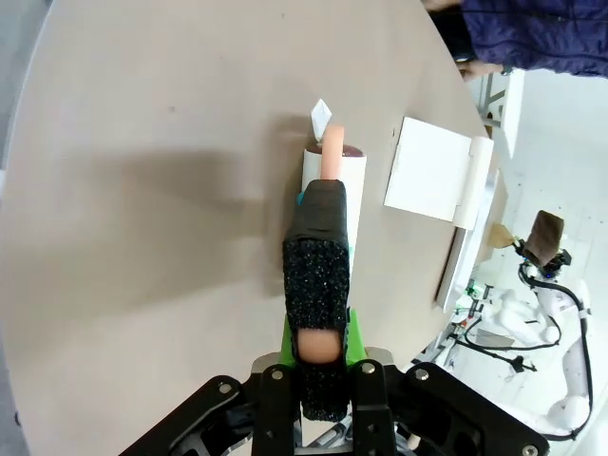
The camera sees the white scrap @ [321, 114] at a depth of 24 cm.
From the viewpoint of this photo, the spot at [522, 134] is 329 cm away.
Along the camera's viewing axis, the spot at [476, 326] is 226 cm out.
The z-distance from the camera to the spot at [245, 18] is 16 cm.
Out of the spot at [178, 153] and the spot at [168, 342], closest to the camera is the spot at [178, 153].
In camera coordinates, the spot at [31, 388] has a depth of 12 cm.
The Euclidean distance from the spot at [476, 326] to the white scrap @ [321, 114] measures 245 cm.
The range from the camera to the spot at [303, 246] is 10 cm.
